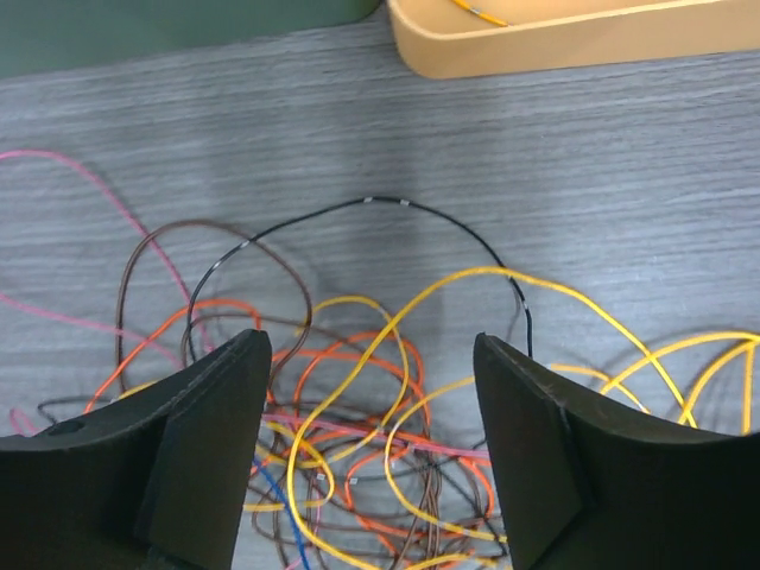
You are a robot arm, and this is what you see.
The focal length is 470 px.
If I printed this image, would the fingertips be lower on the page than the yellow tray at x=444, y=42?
yes

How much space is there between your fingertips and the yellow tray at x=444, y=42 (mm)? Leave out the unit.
88

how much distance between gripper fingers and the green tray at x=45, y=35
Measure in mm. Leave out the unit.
133

